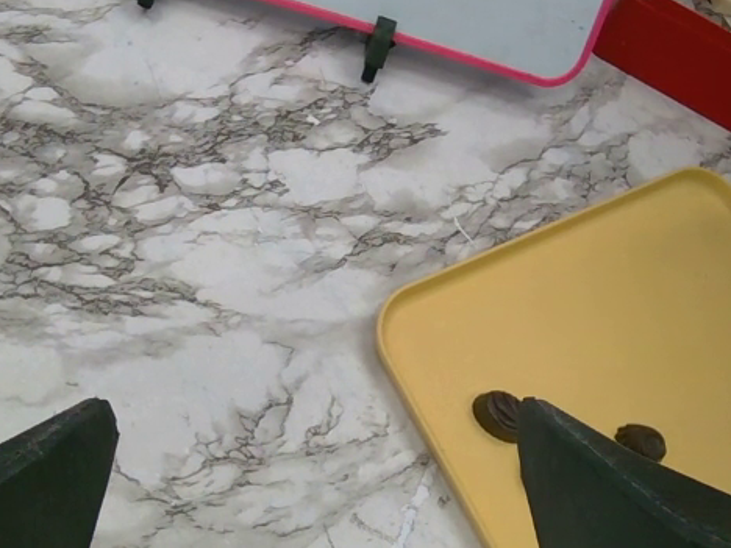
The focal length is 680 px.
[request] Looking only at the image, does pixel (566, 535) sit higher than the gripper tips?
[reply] no
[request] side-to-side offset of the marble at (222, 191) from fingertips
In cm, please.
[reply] 6.5 centimetres left
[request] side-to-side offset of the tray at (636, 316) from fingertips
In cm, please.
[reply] 19.7 centimetres right
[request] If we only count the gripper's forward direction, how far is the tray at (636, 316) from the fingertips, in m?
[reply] 0.204 metres
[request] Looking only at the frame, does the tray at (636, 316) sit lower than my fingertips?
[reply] no
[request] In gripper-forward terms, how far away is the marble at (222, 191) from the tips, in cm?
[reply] 24.1 centimetres
